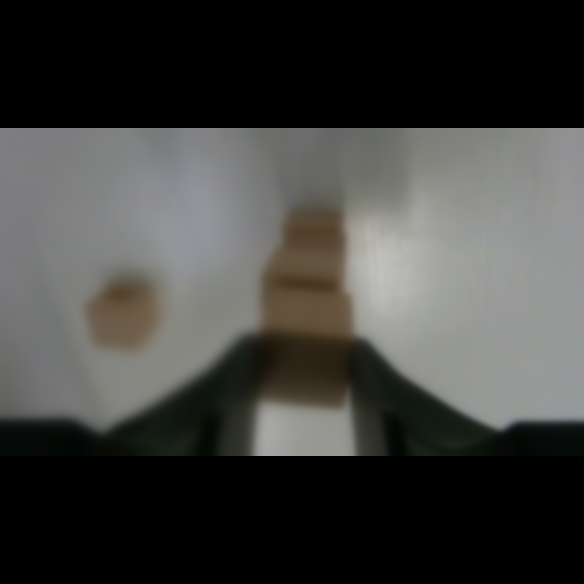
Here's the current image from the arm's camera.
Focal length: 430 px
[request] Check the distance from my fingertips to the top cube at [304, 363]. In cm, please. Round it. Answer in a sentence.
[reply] I'd put it at 1 cm.
